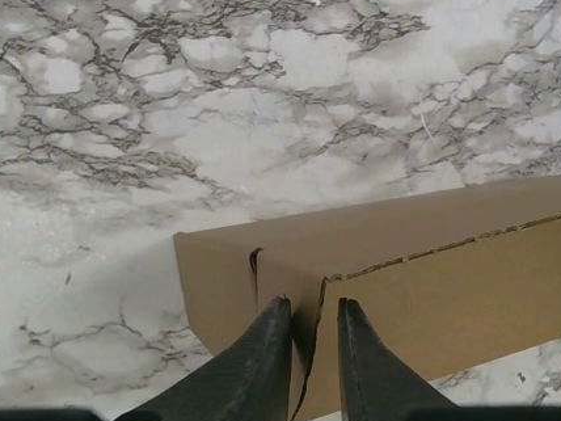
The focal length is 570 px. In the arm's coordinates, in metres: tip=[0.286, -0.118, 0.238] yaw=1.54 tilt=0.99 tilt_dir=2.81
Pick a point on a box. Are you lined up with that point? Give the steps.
Box: at (515, 270)
Going straight down, the gripper lands at: (314, 309)
Error right in the picture: about 0.100 m
Error up in the picture: about 0.010 m
Picture right, in the arm's axes = (cos(yaw), sin(yaw)) = (cos(1.54), sin(1.54)) = (0.031, 1.000)
Picture up, in the arm's axes = (-sin(yaw), cos(yaw)) = (-1.000, 0.031)
Move = error right * picture right + error up * picture up = 0.100 * (0.031, 1.000) + 0.010 * (-1.000, 0.031) = (-0.007, 0.100) m
Target = tip + move = (0.286, -0.118) + (-0.007, 0.100) = (0.279, -0.018) m
Length of the move = sqrt((-0.007)^2 + 0.100^2) = 0.100 m
Lined up (within 0.02 m)? 0.100 >= 0.02, so no
